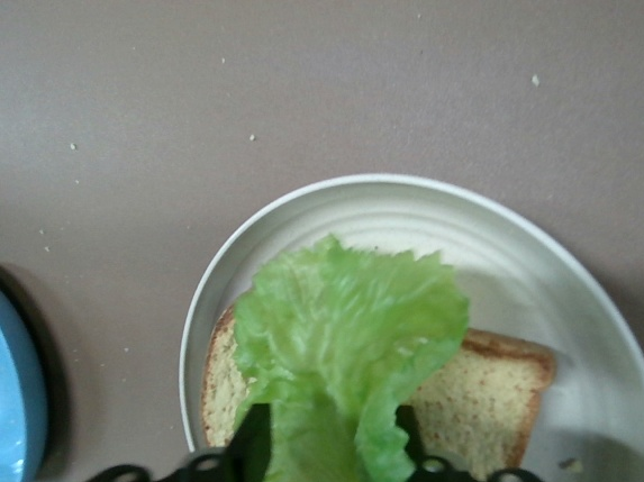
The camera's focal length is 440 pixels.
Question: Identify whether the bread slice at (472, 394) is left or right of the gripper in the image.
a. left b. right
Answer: b

